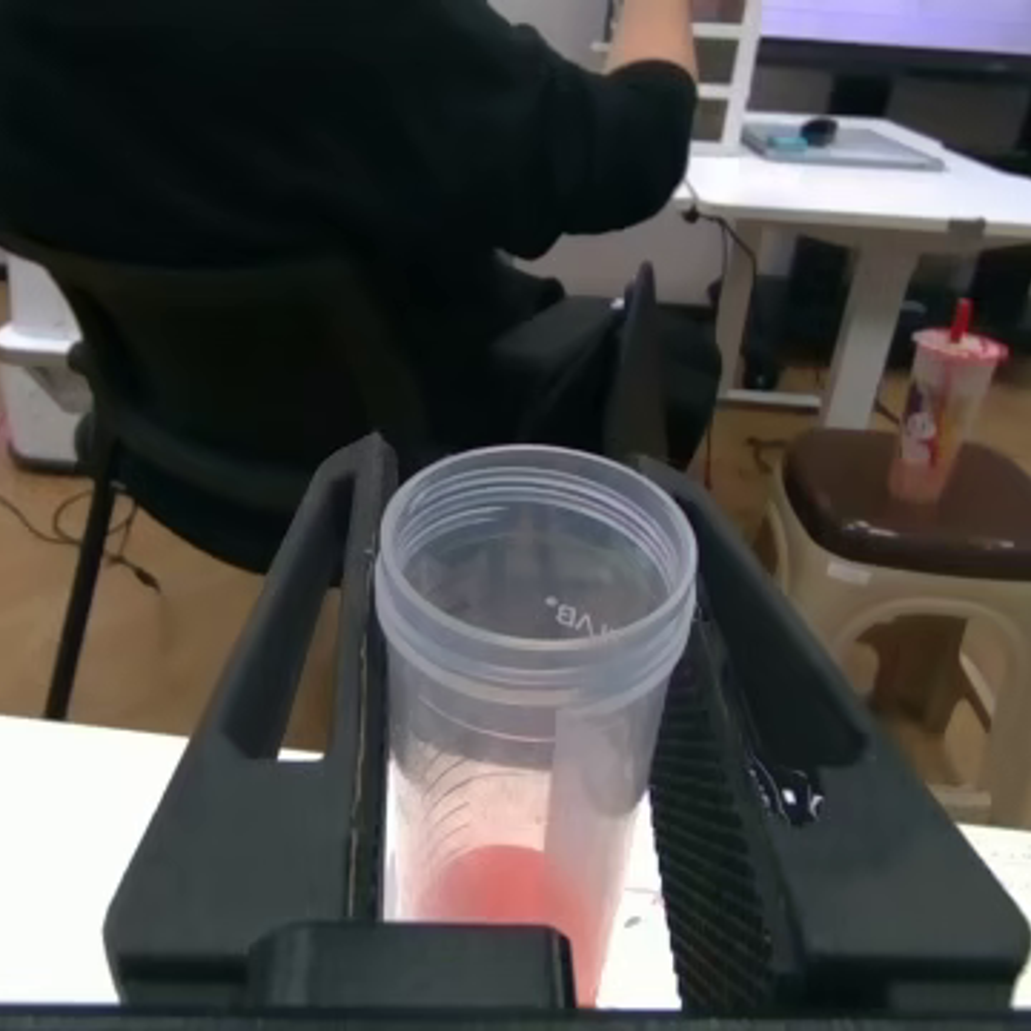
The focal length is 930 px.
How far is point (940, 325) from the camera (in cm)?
260.0
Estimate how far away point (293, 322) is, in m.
0.778
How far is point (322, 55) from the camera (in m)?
0.647
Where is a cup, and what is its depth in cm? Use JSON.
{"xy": [960, 356], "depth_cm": 94.6}
